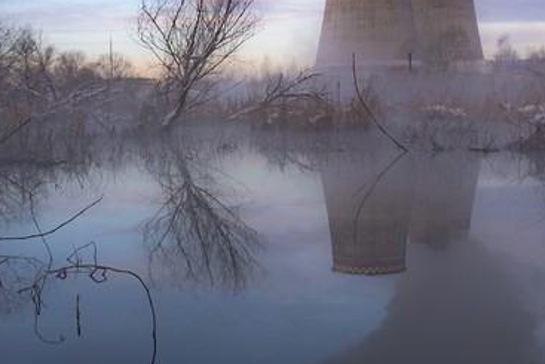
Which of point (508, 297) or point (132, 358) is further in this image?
point (508, 297)

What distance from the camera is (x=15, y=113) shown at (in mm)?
14697

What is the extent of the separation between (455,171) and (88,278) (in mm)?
6075

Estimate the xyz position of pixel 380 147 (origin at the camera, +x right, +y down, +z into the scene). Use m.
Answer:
(1.77, -0.56, 13.28)

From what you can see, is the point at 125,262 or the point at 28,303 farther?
the point at 125,262

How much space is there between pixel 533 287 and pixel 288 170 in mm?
6456

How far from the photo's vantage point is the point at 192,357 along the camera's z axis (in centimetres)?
329

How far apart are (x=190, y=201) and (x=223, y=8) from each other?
9.38 m

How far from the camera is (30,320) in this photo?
391 centimetres

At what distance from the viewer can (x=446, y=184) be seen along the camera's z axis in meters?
8.56

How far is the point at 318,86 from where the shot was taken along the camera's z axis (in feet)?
60.1

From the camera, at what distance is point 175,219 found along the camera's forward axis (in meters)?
6.85

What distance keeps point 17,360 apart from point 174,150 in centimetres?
1084

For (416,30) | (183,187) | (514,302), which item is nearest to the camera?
(514,302)

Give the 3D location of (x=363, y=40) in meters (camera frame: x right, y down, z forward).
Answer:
(2.21, -3.43, 19.83)

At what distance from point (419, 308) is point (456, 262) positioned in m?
1.11

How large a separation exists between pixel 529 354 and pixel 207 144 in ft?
39.6

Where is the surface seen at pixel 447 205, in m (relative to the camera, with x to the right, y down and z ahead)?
(1.55, 0.21, 7.15)

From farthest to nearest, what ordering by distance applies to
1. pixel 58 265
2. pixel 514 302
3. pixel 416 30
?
pixel 416 30
pixel 58 265
pixel 514 302

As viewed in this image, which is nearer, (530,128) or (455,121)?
(530,128)

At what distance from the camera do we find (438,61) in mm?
21816

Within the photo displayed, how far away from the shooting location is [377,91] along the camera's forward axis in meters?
19.1

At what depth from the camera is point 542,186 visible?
8.45m
